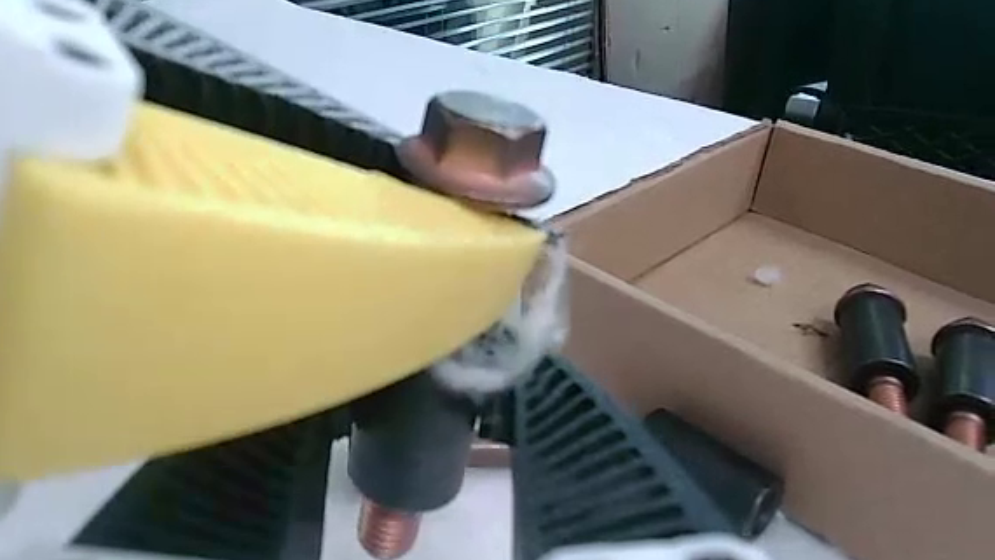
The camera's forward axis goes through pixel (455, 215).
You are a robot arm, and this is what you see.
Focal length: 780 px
> With the camera at the origin and axes x right, y forward, z up, what are the coordinates of the copper-toned bolt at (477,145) in metres?
(0.003, 0.098, 0.009)
